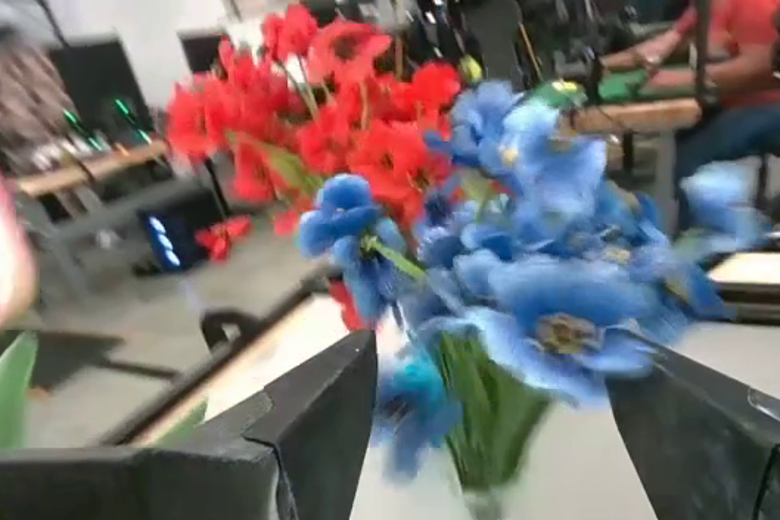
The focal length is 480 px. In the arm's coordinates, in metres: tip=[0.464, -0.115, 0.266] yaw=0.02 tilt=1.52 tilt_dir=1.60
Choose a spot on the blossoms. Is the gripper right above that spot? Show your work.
Blossoms: at (543, 280)
Spot straight below the gripper: (489, 353)
Gap right in the image ≈ 0.013 m
Gap up in the image ≈ 0.003 m
Image right, in the arm's axes = (cos(yaw), sin(yaw)) = (cos(0.02), sin(0.02)) = (1.000, 0.020)
Image up, in the arm's axes = (-sin(yaw), cos(yaw)) = (-0.020, 1.000)
Move = gap right × image right + gap up × image up = 0.013 × (1.000, 0.020) + 0.003 × (-0.020, 1.000) = (0.013, 0.003) m
Target = tip + move = (0.464, -0.115) + (0.013, 0.003) = (0.477, -0.112) m
Distance to move = √(0.013² + 0.003²) = 0.013 m
Lined up (within 0.02 m)? 0.013 < 0.02, so yes
